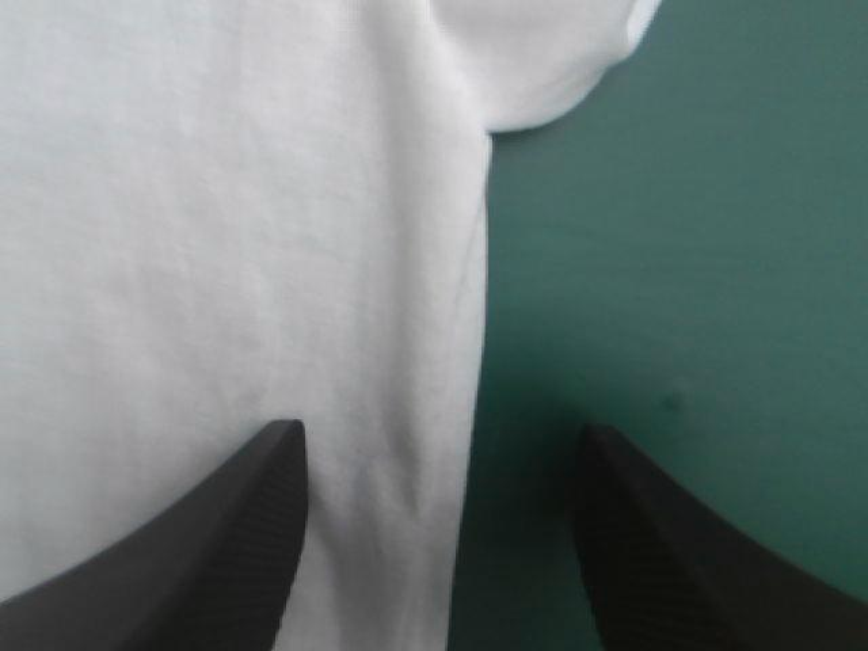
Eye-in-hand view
the T-shirt at column 242, row 182 in-plane gripper correction - 0.033 m to the left and 0.051 m up.
range to the T-shirt at column 242, row 182 - 0.113 m.
